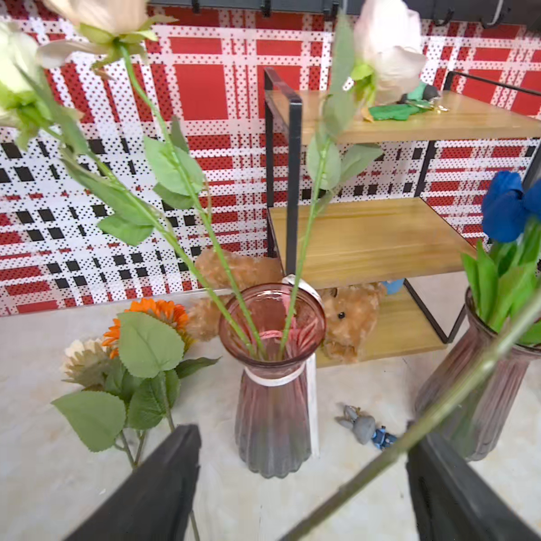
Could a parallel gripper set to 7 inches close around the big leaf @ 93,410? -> yes
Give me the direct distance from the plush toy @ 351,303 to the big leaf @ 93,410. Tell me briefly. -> I'd say 14.7 inches.
